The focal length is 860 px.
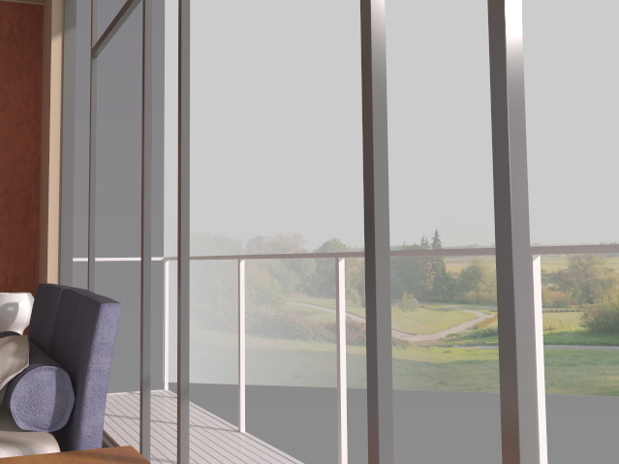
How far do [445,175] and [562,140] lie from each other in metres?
3.06

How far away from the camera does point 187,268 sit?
11.2 ft

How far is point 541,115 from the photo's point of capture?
2176 centimetres

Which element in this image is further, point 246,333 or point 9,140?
point 246,333

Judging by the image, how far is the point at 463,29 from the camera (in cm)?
2236

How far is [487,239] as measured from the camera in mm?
22064

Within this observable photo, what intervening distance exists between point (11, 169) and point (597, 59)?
1793 cm

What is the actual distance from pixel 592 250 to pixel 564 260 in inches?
788

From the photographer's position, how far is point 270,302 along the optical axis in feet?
77.5

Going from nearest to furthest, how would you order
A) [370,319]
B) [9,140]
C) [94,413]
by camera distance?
[370,319] → [94,413] → [9,140]

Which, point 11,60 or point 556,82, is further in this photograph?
point 556,82

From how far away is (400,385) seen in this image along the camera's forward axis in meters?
22.6

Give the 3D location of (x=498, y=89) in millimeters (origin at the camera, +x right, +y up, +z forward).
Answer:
(327, 247, 1478)

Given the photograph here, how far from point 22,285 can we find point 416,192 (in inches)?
657

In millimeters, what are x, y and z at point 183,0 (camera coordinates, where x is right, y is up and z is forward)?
(-513, 941, 3441)

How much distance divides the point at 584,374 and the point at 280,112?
1042cm

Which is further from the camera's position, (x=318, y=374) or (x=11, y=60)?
(x=318, y=374)

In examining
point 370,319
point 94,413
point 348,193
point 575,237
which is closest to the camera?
point 370,319

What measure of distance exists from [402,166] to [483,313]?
434cm

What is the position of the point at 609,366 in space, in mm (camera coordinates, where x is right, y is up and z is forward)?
(7303, -3262, 21181)

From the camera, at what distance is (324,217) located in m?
23.3

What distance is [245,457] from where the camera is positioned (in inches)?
171

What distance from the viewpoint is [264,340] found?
2365 centimetres
